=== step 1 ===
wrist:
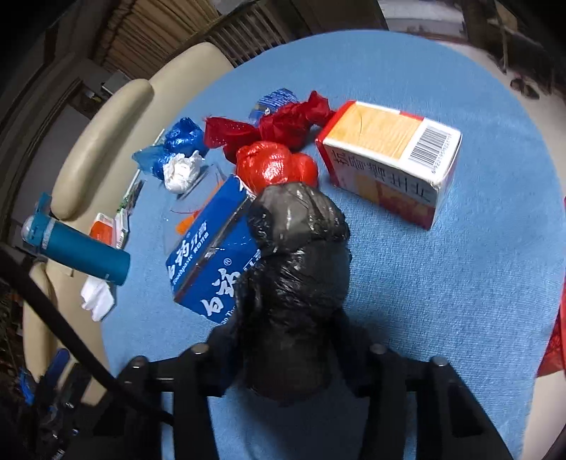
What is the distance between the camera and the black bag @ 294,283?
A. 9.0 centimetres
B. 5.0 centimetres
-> A
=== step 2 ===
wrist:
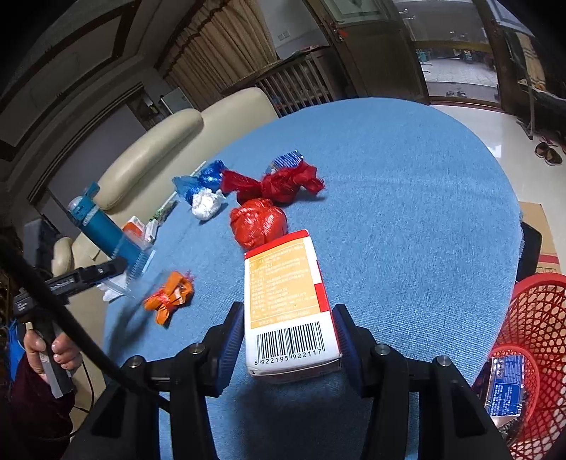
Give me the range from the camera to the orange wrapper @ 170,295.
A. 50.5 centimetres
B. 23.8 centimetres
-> B
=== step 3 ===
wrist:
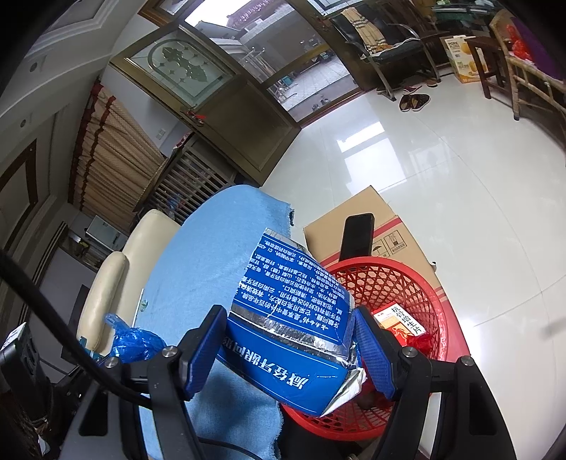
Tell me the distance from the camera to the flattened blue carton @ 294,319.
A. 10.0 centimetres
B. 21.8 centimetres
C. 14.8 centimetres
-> A
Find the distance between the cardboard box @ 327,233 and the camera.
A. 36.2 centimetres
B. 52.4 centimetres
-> B
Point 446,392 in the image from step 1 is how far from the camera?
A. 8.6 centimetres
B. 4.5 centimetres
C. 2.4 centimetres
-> B
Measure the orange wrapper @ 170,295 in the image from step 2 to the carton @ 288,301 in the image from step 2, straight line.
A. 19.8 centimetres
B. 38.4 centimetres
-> A
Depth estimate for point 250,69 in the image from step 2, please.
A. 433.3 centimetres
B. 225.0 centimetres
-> B
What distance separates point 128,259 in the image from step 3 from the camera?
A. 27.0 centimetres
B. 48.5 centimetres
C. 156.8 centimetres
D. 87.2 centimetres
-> D
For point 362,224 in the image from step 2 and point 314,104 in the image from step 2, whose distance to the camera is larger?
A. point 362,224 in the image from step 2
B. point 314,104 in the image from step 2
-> B
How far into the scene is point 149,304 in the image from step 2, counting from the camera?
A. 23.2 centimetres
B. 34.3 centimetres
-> A
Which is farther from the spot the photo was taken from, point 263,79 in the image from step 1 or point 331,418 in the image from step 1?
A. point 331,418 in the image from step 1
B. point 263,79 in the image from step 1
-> B
